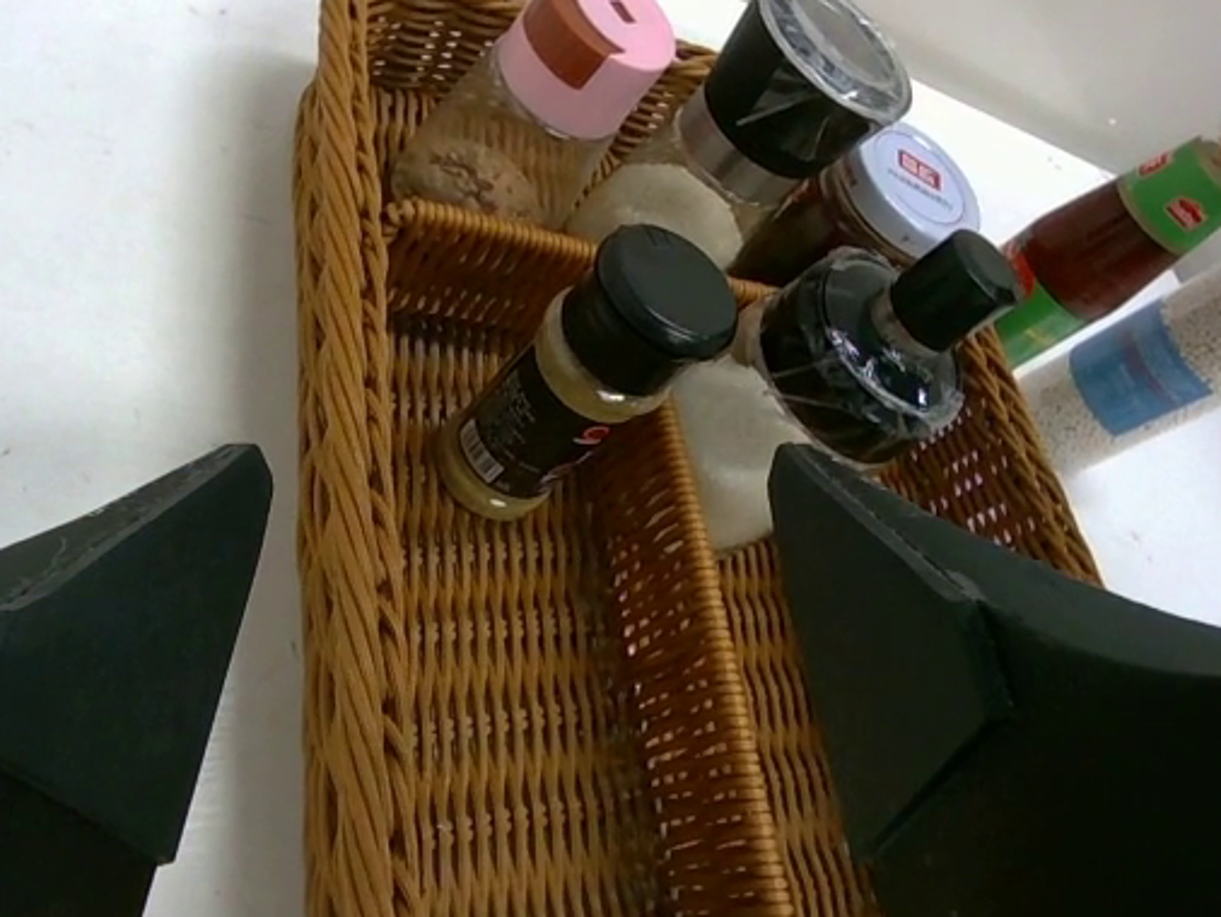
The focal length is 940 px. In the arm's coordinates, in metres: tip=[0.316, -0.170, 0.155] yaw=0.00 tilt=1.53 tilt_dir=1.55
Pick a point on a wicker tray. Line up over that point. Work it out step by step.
Wicker tray: at (553, 739)
Where the gripper would land: (337, 633)
Gap right in the image: about 0.083 m
Gap up in the image: about 0.000 m
Image right, in the arm's axes = (cos(yaw), sin(yaw)) = (cos(0.00), sin(0.00)) = (1.000, 0.000)
Image up, in the arm's axes = (-sin(yaw), cos(yaw)) = (0.000, 1.000)
Move = gap right * image right + gap up * image up = 0.083 * (1.000, 0.000) + 0.000 * (0.000, 1.000) = (0.083, 0.000) m
Goal = tip + move = (0.316, -0.170) + (0.083, 0.000) = (0.399, -0.170) m
Length of the move = sqrt(0.083^2 + 0.000^2) = 0.083 m
Lined up before the move (within 0.02 m)? 0.083 >= 0.02, so no
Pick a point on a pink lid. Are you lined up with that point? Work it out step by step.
Pink lid: at (587, 47)
Where the gripper would land: (337, 633)
Gap right in the image: about 0.031 m
Gap up in the image: about 0.159 m
Image right, in the arm's axes = (cos(yaw), sin(yaw)) = (cos(0.00), sin(0.00)) = (1.000, 0.000)
Image up, in the arm's axes = (-sin(yaw), cos(yaw)) = (0.000, 1.000)
Move = gap right * image right + gap up * image up = 0.031 * (1.000, 0.000) + 0.159 * (0.000, 1.000) = (0.031, 0.159) m
Goal = tip + move = (0.316, -0.170) + (0.031, 0.159) = (0.347, -0.011) m
Length of the move = sqrt(0.031^2 + 0.159^2) = 0.162 m
Lined up (within 0.02 m)? 0.162 >= 0.02, so no
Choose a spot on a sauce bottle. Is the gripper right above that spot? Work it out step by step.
Sauce bottle: at (1084, 257)
Where the gripper would land: (337, 633)
Gap right in the image: about 0.285 m
Gap up in the image: about 0.200 m
Image right, in the arm's axes = (cos(yaw), sin(yaw)) = (cos(0.00), sin(0.00)) = (1.000, 0.000)
Image up, in the arm's axes = (-sin(yaw), cos(yaw)) = (0.000, 1.000)
Move = gap right * image right + gap up * image up = 0.285 * (1.000, 0.000) + 0.200 * (0.000, 1.000) = (0.285, 0.200) m
Goal = tip + move = (0.316, -0.170) + (0.285, 0.200) = (0.601, 0.030) m
Length of the move = sqrt(0.285^2 + 0.200^2) = 0.348 m
Lined up (within 0.02 m)? 0.348 >= 0.02, so no
